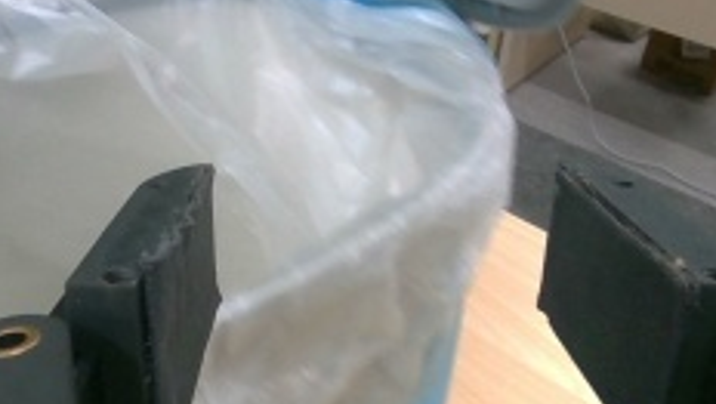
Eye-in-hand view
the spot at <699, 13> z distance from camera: 137.6 centimeters
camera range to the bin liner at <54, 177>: 28.8 centimeters
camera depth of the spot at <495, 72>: 20.3 centimeters
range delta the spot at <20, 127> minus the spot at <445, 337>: 6.1 centimeters
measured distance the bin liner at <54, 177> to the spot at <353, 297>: 19.2 centimeters
